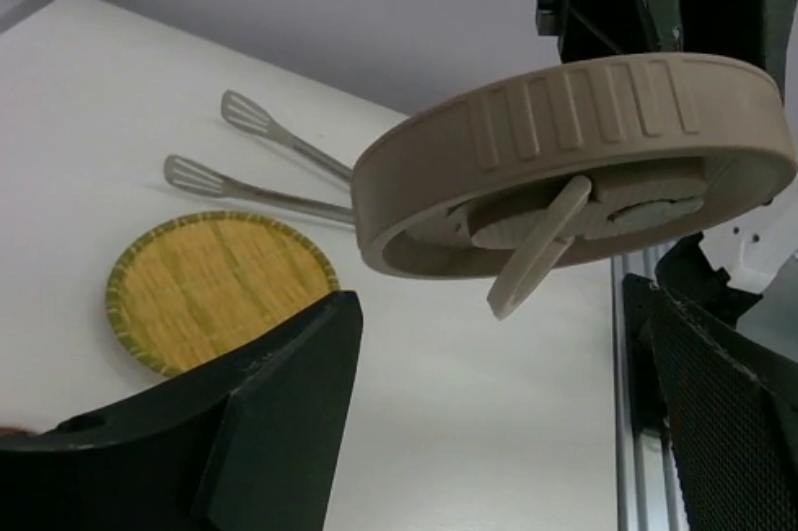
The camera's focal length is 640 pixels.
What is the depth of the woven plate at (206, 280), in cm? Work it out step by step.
Real size ~ 17.1 cm
Edge pixels: (113, 329), (300, 235)
Size in pixels = sqrt((300 - 113)**2 + (329 - 235)**2) = 209 px
Distance from the camera = focal length * real size / size in pixels = 640 * 17.1 / 209 = 52.4 cm
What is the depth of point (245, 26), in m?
0.805
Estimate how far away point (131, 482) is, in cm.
6.1
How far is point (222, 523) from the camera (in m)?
0.079
